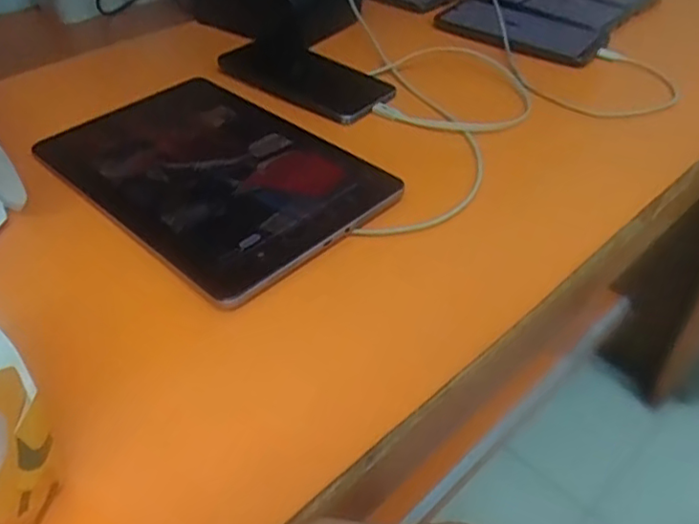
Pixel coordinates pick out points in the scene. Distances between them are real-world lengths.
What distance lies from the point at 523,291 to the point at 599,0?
0.335 metres

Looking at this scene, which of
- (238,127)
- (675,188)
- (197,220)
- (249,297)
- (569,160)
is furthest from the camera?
(569,160)

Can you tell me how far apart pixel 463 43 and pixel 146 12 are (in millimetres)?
355

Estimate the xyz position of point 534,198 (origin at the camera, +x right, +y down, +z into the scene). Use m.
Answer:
(0.184, -0.063, 0.627)

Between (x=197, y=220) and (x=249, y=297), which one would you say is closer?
(x=249, y=297)

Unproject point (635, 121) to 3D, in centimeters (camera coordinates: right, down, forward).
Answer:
(23.9, -11.7, 52.7)

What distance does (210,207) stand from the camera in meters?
0.429

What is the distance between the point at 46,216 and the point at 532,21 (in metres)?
0.519

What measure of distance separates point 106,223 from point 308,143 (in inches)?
6.28

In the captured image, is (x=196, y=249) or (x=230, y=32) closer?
(x=196, y=249)

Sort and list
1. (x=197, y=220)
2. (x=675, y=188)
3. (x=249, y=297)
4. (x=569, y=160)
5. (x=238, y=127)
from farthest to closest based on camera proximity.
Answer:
1. (x=569, y=160)
2. (x=238, y=127)
3. (x=675, y=188)
4. (x=197, y=220)
5. (x=249, y=297)

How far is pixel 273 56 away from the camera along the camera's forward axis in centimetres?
64.3

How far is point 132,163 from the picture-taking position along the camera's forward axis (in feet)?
1.530

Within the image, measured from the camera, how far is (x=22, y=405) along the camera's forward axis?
24.8 centimetres

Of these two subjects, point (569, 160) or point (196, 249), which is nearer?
point (196, 249)

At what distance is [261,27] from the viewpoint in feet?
2.066

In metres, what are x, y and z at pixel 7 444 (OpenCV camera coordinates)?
(-0.128, 0.068, 0.235)

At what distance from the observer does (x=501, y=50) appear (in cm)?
62.5

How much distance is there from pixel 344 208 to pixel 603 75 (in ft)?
1.135

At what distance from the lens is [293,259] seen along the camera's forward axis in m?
0.396

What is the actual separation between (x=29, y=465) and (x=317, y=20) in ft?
1.576

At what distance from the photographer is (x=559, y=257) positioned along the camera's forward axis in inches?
28.27

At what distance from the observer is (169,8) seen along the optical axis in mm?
702
